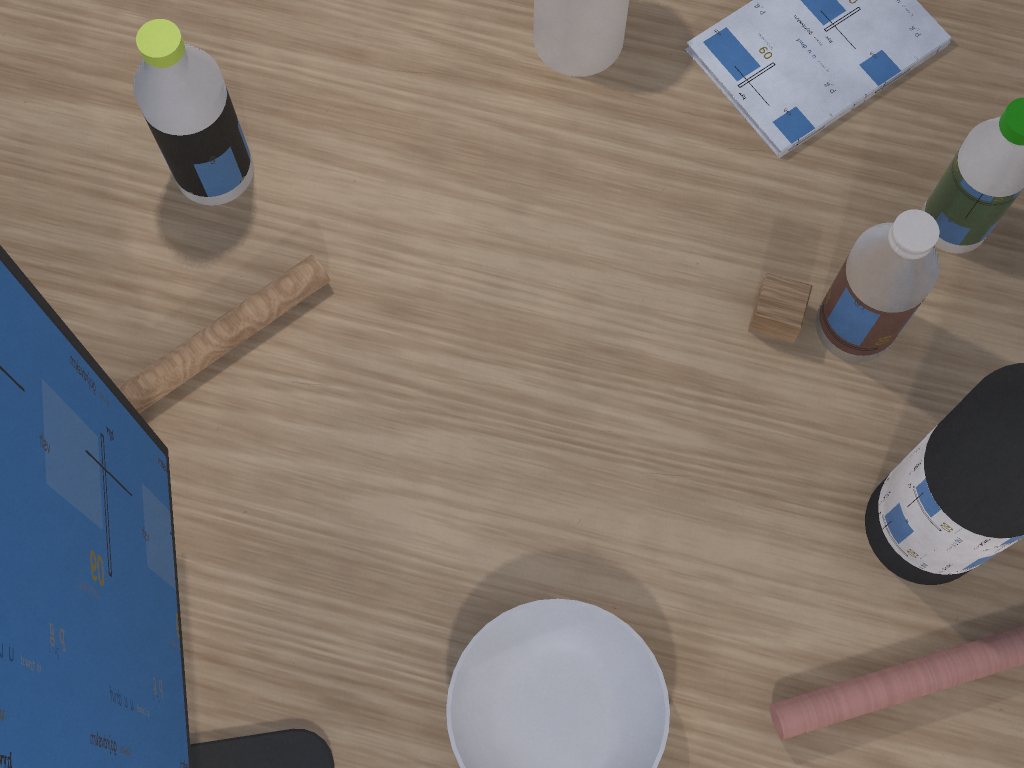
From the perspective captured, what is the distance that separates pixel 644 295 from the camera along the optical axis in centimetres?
108.9

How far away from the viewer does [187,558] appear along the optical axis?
3.353 feet

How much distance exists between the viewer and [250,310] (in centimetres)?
105.7

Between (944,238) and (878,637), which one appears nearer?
(878,637)

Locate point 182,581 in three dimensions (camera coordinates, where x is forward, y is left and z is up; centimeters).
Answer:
(101.6, 23.8, -14.3)

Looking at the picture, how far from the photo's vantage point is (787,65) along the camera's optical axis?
1.143 meters

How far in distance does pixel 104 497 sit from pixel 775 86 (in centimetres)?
64.6

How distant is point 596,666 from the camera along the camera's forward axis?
3.256 ft

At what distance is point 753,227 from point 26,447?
642 mm

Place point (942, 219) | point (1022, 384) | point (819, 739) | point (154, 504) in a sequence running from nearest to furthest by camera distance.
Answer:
point (1022, 384) < point (154, 504) < point (819, 739) < point (942, 219)

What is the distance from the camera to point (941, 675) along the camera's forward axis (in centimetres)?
97.1

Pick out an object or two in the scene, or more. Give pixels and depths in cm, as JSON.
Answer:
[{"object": "bottle", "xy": [879, 287], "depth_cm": 95.4}, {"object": "bowl", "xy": [557, 692], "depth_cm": 98.8}]

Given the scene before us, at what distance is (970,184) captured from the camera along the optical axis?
3.311ft

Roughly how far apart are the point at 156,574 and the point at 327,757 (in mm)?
194

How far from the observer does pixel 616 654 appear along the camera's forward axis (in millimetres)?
986

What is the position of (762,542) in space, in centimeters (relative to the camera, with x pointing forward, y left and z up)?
(102.7, -18.3, -11.6)

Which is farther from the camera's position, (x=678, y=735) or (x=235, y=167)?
(x=235, y=167)

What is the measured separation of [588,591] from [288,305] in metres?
0.312
